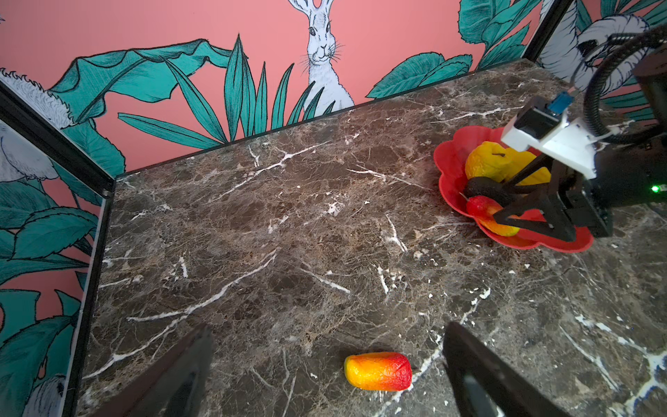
[INFO] camera-to-surface at 350,267 distance: 37.6 cm.
[INFO] camera-to-surface at 429,375 distance: 29.3 cm.
[INFO] camera-to-surface at 280,159 distance: 52.2 cm.
